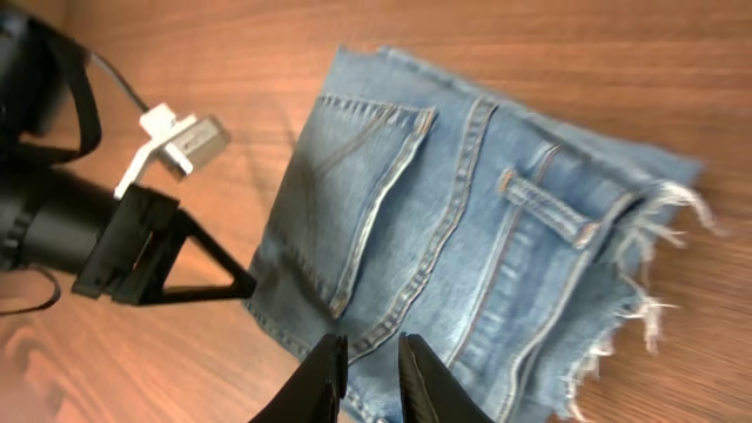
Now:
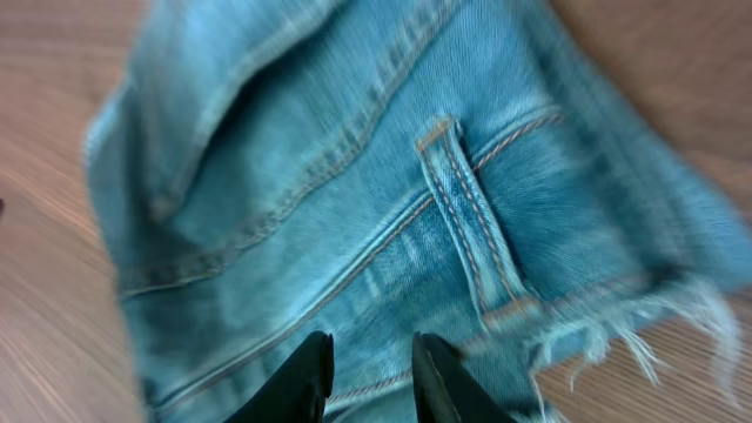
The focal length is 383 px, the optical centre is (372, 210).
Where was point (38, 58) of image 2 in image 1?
hidden
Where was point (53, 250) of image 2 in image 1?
hidden
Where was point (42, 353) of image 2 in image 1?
[171, 375]
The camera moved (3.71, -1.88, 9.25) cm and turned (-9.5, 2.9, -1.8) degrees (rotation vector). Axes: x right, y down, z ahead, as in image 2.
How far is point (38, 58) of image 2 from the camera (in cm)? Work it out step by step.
Match in image 1: hidden, so can't triangulate
Depth: about 31.1 cm
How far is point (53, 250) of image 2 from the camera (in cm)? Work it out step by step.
Match in image 1: hidden, so can't triangulate
Depth: about 29.9 cm
